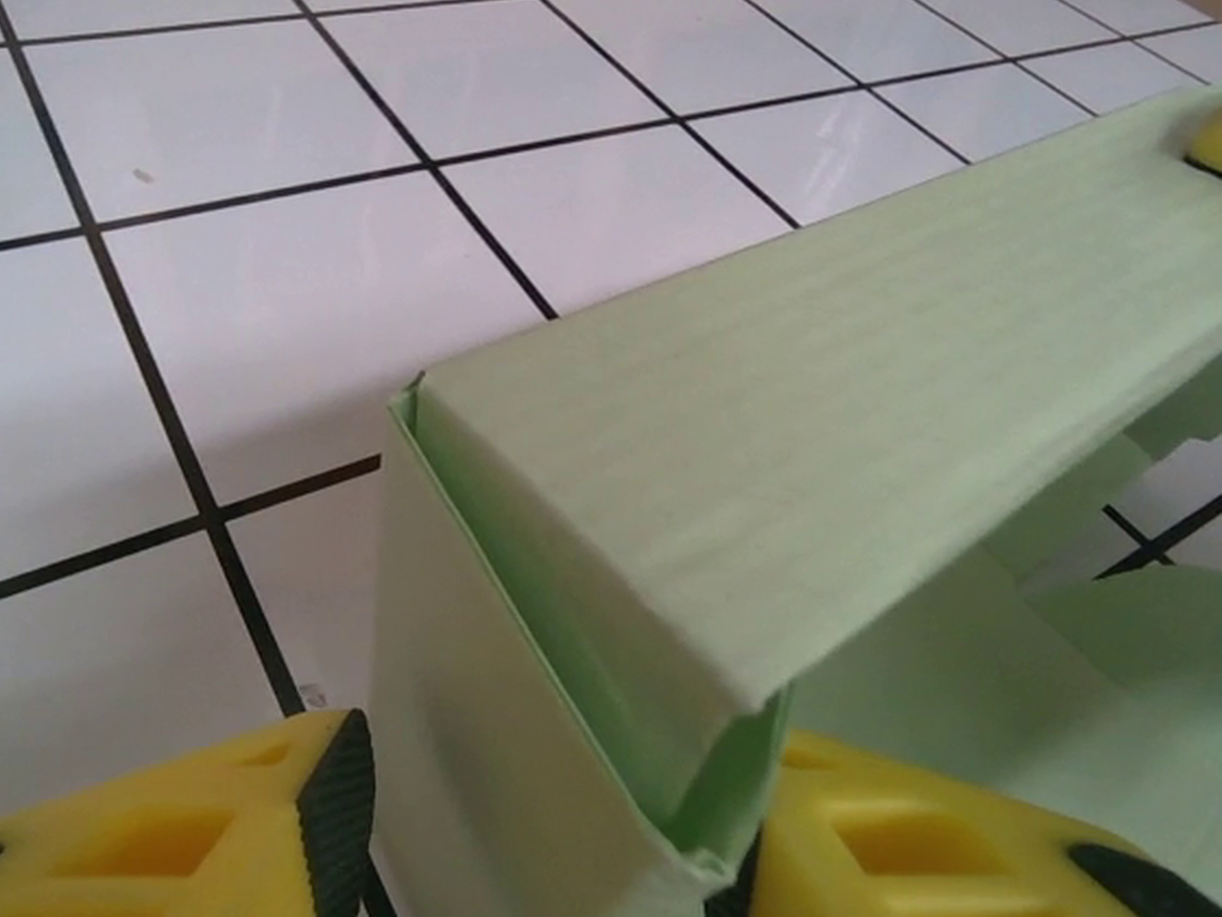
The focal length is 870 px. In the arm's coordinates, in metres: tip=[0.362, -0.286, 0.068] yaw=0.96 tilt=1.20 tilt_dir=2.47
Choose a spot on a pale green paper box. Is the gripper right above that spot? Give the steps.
Pale green paper box: at (662, 496)
Spot straight below the gripper: (532, 751)
Gap right in the picture ≈ 0.002 m
Gap up in the picture ≈ 0.003 m
Picture right, in the arm's axes = (cos(yaw), sin(yaw)) = (cos(0.96), sin(0.96)) = (0.574, 0.819)
Picture up, in the arm's axes = (-sin(yaw), cos(yaw)) = (-0.819, 0.574)
Move = gap right * picture right + gap up * picture up = 0.002 * (0.574, 0.819) + 0.003 * (-0.819, 0.574) = (-0.001, 0.003) m
Goal = tip + move = (0.362, -0.286) + (-0.001, 0.003) = (0.361, -0.283) m
Length of the move = sqrt((-0.001)^2 + 0.003^2) = 0.003 m
Lined up (within 0.02 m)? 0.003 < 0.02, so yes
